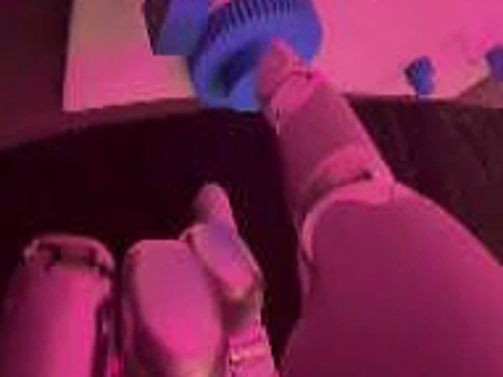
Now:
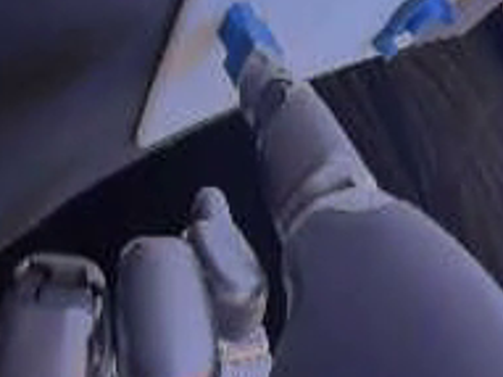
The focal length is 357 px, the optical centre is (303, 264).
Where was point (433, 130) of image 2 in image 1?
[469, 208]
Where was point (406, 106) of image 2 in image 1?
[446, 177]
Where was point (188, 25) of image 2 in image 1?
out of view
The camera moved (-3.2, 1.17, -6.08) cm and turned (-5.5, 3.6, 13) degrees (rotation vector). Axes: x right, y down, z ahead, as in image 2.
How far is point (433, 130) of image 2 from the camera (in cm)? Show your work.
Match in image 1: (469, 208)
Lens distortion: too large to triangulate
Estimated depth ≈ 123.7 cm
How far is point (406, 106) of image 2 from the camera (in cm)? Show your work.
Match in image 1: (446, 177)
Lens distortion: too large to triangulate
Estimated depth ≈ 115.7 cm
